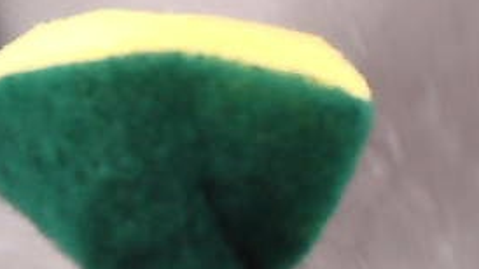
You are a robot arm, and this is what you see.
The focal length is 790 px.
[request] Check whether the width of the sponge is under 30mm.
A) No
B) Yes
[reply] A)
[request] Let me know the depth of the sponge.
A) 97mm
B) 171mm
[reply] A)
